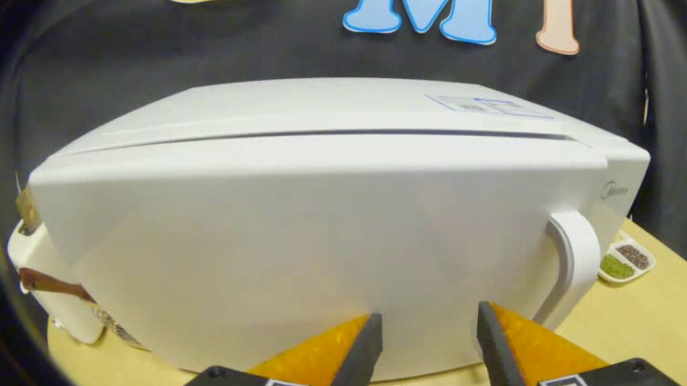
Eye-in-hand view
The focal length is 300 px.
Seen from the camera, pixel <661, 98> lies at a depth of 17 in.
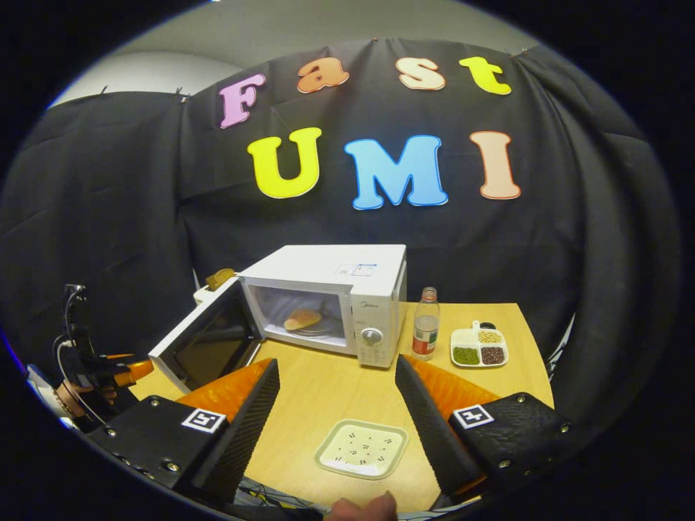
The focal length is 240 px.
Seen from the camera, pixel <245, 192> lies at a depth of 35 in.
